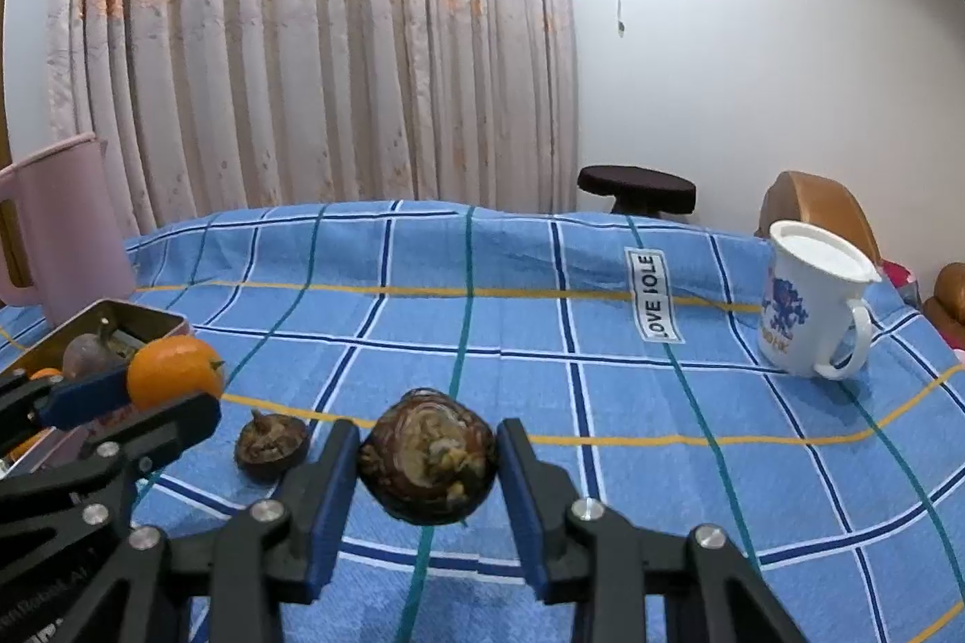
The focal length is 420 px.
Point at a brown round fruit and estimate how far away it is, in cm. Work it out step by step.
Pixel: (427, 458)
Endpoints: (383, 507), (476, 414)
Span in pixels = √((476 − 383)² + (507 − 414)²) = 132 px
Actual span ≈ 3.7 cm
Distance = focal length × actual span / span in pixels = 420 × 3.7 / 132 = 11.8 cm
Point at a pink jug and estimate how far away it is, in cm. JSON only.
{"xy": [78, 262], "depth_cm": 36.1}
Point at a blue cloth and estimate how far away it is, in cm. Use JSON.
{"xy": [557, 343], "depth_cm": 29.4}
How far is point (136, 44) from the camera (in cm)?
70.0
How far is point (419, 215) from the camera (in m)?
0.389
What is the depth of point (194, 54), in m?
0.831
